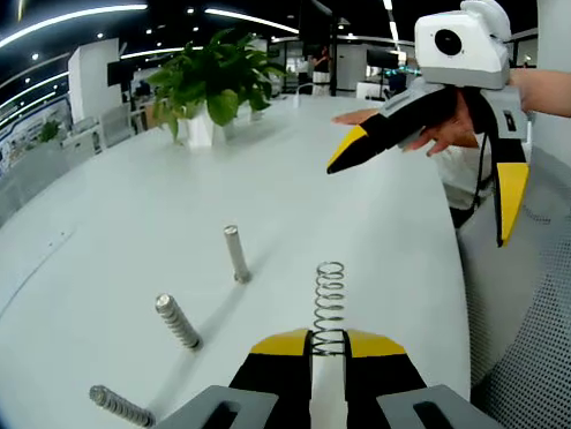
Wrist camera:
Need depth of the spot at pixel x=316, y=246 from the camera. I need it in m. 0.266
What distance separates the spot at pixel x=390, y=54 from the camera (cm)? 388.0
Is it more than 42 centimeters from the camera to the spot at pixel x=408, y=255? nope
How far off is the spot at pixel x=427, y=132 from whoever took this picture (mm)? 197
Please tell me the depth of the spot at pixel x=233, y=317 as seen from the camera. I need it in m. 0.195
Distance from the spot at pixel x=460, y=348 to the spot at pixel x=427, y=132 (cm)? 20.1
